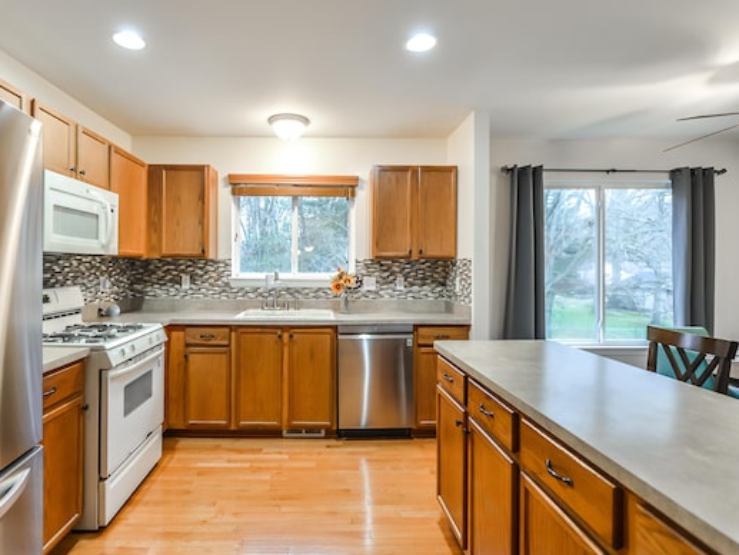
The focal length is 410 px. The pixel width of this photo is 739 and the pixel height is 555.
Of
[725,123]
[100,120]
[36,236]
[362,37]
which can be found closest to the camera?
[36,236]

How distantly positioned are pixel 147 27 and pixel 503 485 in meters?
2.53

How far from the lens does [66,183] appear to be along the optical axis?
213cm

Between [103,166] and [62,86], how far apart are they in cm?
57

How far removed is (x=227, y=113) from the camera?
3114 millimetres

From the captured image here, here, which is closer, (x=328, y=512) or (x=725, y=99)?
(x=328, y=512)

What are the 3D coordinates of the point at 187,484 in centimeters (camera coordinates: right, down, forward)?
(-111, 126, 240)

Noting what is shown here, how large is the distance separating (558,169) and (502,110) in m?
1.09

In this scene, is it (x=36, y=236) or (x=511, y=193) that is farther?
(x=511, y=193)

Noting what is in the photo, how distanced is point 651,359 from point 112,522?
280 centimetres

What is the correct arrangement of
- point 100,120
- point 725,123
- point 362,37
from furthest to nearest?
point 725,123 → point 100,120 → point 362,37

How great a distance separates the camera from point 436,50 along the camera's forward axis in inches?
91.1

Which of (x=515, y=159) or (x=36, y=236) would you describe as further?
(x=515, y=159)

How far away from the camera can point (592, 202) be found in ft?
13.4

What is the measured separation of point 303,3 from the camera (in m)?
1.86

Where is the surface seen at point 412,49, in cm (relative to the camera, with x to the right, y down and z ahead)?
(22, -124, 228)

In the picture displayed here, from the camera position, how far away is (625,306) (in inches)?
162

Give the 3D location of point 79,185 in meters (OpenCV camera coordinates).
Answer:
(-1.69, -0.53, 2.26)

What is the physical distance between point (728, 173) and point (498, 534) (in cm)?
436

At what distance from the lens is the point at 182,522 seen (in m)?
2.03

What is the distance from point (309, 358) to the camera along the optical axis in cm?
313

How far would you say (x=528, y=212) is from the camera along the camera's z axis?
3752 millimetres

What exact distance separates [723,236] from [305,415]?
416cm
